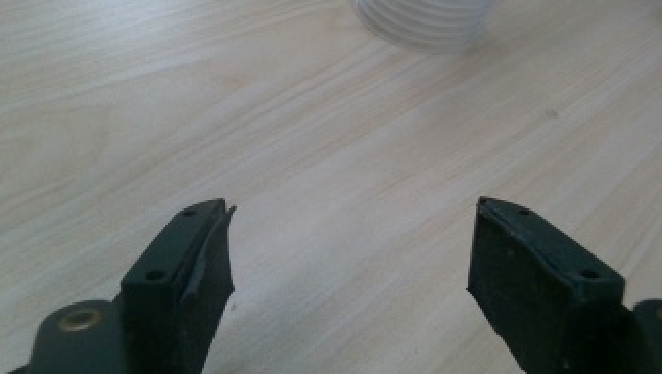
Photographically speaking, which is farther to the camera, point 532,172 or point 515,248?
point 532,172

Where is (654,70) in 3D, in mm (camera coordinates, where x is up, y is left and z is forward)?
(66, -182, 260)

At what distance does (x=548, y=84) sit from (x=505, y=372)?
0.153 meters

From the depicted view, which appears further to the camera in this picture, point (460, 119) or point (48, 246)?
point (460, 119)

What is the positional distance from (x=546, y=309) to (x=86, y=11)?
20.8 centimetres

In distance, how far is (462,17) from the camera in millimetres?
216

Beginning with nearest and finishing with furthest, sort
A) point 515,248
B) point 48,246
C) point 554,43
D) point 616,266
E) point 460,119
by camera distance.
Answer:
point 515,248 < point 48,246 < point 616,266 < point 460,119 < point 554,43

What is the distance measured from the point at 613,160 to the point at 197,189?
18.7 cm

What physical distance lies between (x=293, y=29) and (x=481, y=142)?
10.2 cm

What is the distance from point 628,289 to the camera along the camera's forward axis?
0.171m

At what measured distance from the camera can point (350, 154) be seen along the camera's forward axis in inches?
7.01

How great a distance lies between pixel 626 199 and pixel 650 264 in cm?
3.1

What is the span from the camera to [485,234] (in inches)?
3.81

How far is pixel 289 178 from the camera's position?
6.49 inches

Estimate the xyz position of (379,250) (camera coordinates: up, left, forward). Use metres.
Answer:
(-0.022, -0.017, 0.156)

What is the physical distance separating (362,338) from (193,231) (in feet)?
0.254

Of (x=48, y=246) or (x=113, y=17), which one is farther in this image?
(x=113, y=17)

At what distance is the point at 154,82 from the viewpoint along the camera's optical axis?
0.579ft

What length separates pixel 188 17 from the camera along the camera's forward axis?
20.2cm

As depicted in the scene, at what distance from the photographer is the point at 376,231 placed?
161mm

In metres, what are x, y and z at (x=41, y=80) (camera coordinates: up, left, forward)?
(0.041, 0.111, 0.165)

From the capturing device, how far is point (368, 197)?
16.8 cm

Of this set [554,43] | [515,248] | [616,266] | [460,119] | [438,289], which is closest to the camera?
[515,248]
